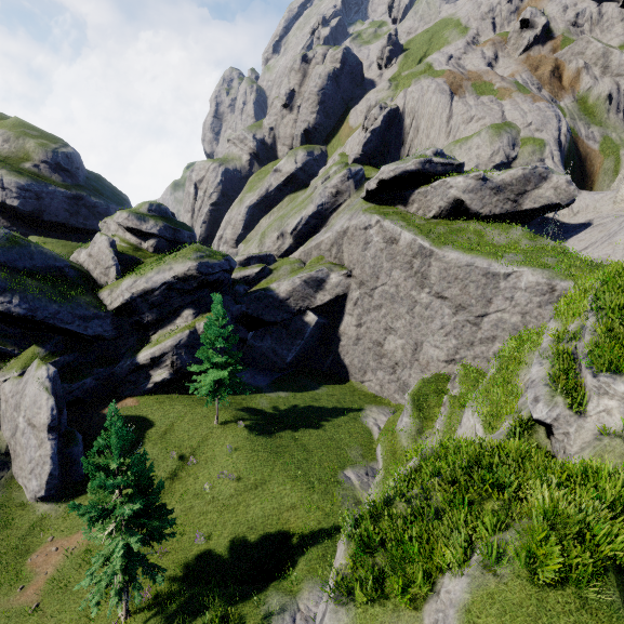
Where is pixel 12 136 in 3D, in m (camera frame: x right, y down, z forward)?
(-42.16, -24.60, 47.62)

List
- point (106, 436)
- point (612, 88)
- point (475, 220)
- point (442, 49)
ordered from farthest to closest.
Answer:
point (442, 49), point (612, 88), point (475, 220), point (106, 436)

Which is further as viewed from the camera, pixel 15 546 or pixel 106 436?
pixel 15 546

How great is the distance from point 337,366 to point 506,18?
7546cm

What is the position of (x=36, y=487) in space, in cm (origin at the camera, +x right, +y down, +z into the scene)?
(-1840, 1167, 2202)

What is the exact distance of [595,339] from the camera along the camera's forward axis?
13.1 meters

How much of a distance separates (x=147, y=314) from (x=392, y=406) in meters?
24.6

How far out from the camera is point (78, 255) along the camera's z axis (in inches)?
1360

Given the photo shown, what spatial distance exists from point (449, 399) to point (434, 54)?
2643 inches

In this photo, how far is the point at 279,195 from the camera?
6542cm

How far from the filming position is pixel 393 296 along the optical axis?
109ft

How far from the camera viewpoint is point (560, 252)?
28.4 metres

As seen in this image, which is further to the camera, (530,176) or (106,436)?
(530,176)

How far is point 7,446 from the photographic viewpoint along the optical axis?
24550 millimetres

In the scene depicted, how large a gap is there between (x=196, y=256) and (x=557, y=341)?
26116 millimetres

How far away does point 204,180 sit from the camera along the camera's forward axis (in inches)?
2649

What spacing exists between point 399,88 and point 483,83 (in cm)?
1292

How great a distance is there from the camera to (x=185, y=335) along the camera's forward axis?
98.3ft

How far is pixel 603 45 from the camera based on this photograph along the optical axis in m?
56.0

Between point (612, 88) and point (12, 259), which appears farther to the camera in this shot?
point (612, 88)

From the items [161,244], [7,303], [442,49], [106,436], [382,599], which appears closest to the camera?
[382,599]

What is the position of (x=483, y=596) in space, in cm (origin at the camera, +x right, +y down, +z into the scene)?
(372, 618, 751)

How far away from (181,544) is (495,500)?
59.1ft
